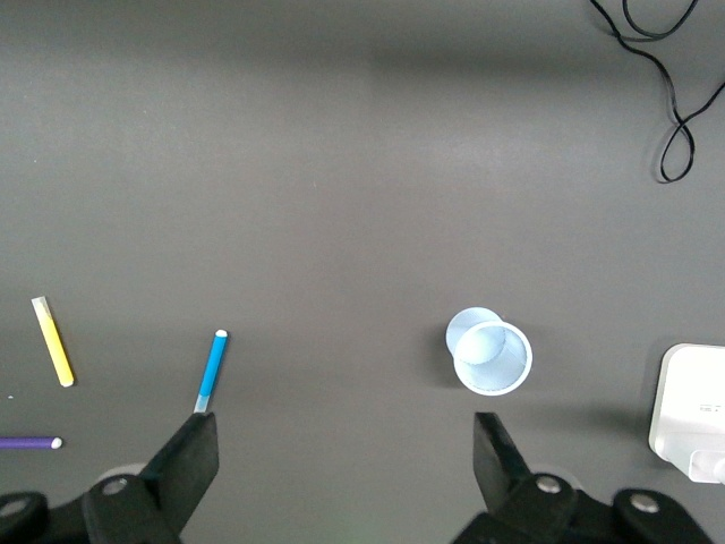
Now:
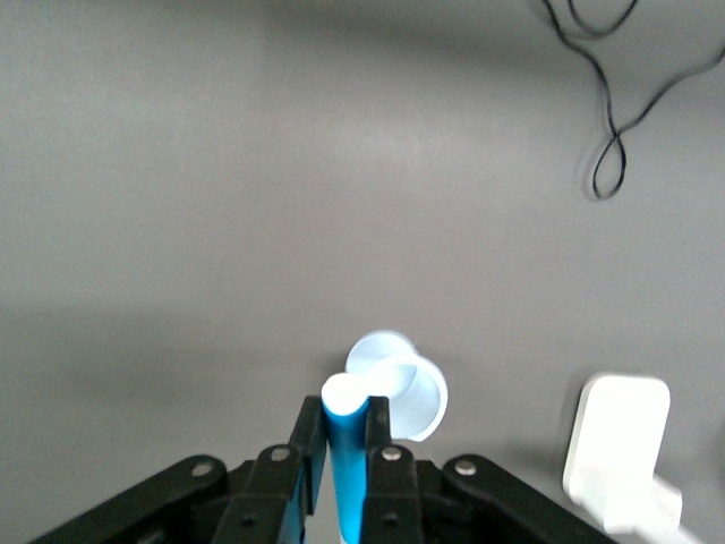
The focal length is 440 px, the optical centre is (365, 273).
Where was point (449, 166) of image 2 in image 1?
[526, 165]
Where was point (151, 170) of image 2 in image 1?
[291, 188]
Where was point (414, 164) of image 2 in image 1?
[495, 166]
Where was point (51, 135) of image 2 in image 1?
[223, 169]
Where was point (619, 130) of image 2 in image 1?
[684, 118]
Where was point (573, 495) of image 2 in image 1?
[660, 452]
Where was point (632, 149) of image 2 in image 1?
[699, 134]
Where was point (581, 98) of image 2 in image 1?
[645, 94]
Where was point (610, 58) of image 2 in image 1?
[672, 55]
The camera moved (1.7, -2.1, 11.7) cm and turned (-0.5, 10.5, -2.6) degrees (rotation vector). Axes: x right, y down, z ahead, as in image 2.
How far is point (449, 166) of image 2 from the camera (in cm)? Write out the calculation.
In image 1: (526, 165)
Lens distortion: small
Without the rotation = (526, 165) rotated by (0.5, -10.5, 2.6) degrees = (444, 172)
Disparity in y = 172 - 166 = 6 px, too small to triangulate
Depth by eye ≈ 47.5 cm
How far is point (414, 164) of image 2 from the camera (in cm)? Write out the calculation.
In image 1: (495, 166)
Lens distortion: small
Without the rotation = (495, 166) rotated by (0.5, -10.5, 2.6) degrees = (416, 170)
Disparity in y = 170 - 164 = 6 px, too small to triangulate
Depth by eye ≈ 46.9 cm
